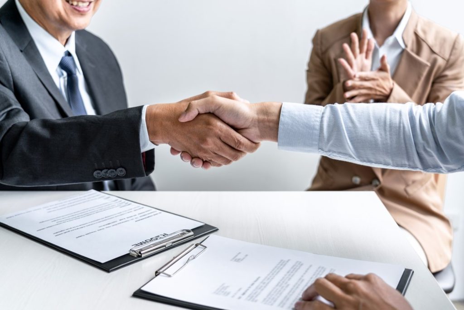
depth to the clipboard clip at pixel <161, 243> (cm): 119
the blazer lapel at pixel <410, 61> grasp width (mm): 73
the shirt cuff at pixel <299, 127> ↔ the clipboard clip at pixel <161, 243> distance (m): 0.35
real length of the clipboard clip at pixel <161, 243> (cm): 11
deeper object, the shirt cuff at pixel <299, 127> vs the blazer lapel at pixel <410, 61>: blazer lapel
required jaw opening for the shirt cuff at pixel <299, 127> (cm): 7
